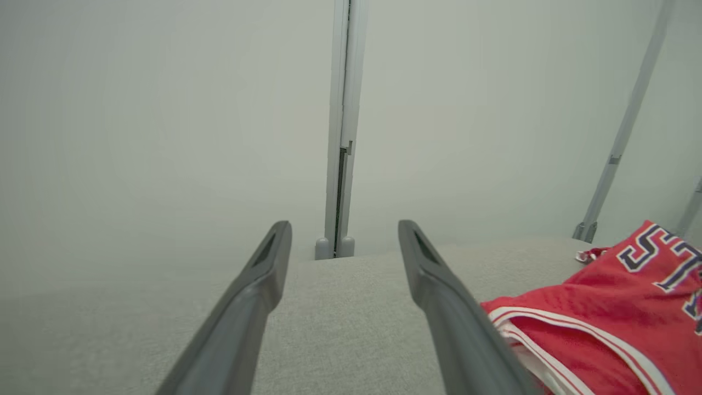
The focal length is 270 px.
camera depth of the spot at [117, 263] - 60 cm.
distance the spot at [386, 166] to the spot at [327, 147] - 17 cm.
which farther the spot at [349, 355] or the spot at [147, 34] - The spot at [147, 34].
